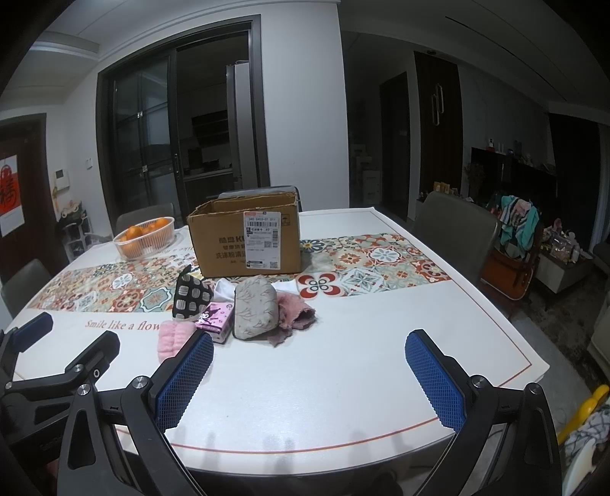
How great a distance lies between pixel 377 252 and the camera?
568mm

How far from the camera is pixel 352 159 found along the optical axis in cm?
343.6

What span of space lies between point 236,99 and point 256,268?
5.509 feet

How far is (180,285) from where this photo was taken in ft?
1.150

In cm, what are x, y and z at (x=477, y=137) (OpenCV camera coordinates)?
(218.0, -161.4, 213.2)

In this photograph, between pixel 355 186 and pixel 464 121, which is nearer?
pixel 464 121

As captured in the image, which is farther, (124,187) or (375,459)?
(124,187)

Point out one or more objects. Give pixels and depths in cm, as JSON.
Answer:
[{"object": "pink tissue pack", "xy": [216, 319], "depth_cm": 33.5}, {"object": "open cardboard box", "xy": [246, 238], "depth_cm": 45.5}, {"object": "black spotted pouch", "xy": [191, 296], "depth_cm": 36.6}, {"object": "fluffy pink roll", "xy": [170, 336], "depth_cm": 26.5}, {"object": "white table", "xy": [343, 363], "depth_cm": 28.7}, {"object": "dusty pink cloth", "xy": [296, 314], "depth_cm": 34.8}]

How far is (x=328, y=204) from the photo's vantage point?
5.641 feet

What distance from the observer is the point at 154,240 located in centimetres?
65.2

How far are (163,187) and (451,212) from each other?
6.524 feet

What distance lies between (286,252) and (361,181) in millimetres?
3381

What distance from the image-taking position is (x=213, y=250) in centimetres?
46.4

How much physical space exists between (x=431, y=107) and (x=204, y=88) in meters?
3.230

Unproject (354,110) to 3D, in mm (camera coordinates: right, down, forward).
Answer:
(727, -2406, 3106)

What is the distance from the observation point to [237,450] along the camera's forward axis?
0.179 m

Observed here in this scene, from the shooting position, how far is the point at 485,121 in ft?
6.608

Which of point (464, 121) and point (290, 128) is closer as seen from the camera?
point (290, 128)
